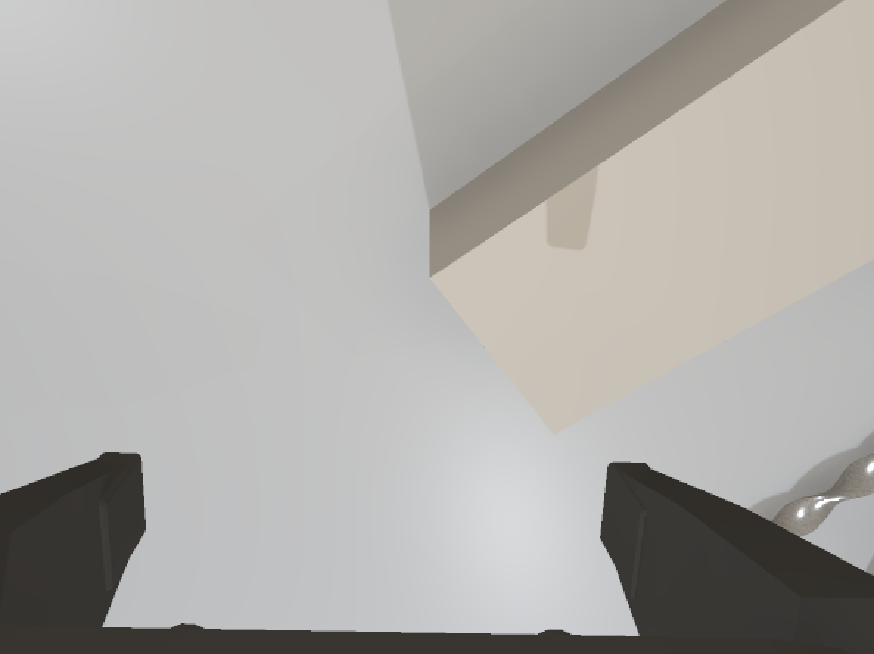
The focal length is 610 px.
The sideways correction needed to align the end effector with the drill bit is 15.7 centimetres to the right.
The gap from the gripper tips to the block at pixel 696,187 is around 8.8 centimetres.
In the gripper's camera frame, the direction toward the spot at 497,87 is up.
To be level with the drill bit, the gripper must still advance 8.1 centimetres.
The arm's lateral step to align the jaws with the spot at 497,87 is 3.4 centimetres to the right.
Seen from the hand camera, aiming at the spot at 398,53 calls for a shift up.
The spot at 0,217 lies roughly 15.8 centimetres from the fingertips.
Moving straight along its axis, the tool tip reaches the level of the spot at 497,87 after 7.6 centimetres.
